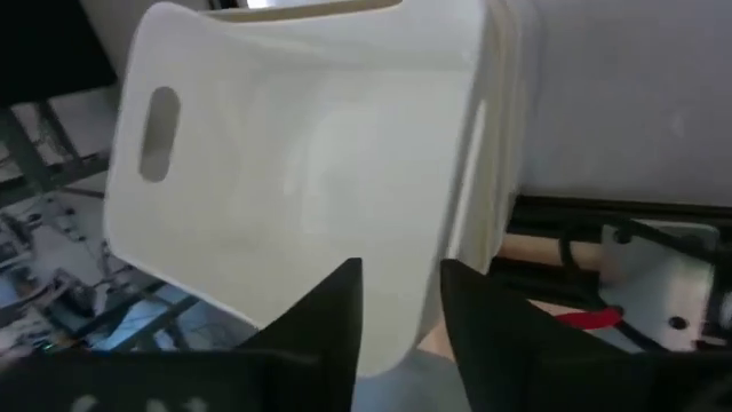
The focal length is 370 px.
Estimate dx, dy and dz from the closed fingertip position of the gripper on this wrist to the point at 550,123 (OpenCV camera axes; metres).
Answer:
(0.101, -0.072, 0.116)

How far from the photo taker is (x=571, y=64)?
0.678 ft

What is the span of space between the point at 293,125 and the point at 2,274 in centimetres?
323.4

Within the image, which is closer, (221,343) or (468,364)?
(468,364)

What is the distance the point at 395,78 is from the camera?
0.825 ft

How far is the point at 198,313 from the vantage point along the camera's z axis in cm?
318.2

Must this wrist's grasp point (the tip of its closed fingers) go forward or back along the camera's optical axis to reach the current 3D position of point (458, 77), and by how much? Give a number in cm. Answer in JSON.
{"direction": "forward", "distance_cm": 11.8}

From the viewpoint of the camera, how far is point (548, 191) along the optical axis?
0.246 meters

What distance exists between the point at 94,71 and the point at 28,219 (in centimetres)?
125.5

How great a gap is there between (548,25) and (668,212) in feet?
0.408

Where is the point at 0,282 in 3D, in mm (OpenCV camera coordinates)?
(-2434, 479, 2425)

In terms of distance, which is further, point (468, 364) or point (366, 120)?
point (366, 120)

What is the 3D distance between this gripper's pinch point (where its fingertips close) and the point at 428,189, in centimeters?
15.1

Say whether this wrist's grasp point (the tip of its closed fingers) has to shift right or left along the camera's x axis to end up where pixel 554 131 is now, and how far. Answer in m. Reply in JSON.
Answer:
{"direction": "right", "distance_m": 0.104}

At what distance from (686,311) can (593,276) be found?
0.160 feet

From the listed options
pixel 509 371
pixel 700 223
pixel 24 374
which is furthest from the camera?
pixel 700 223

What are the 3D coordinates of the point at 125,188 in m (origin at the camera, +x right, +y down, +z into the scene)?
(-0.146, -0.013, 0.220)

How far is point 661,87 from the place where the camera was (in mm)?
190

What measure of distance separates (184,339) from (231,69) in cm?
351.6

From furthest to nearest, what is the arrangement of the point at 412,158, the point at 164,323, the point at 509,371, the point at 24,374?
the point at 164,323 > the point at 412,158 > the point at 509,371 > the point at 24,374

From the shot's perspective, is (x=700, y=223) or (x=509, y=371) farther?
(x=700, y=223)

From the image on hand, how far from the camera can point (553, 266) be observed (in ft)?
0.828

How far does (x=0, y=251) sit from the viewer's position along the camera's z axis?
2429mm

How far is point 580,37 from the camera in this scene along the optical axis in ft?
0.652

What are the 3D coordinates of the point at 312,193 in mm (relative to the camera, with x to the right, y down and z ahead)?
(-44, -12, 293)

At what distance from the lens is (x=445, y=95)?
0.239 meters

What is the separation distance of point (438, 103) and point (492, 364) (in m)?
0.200
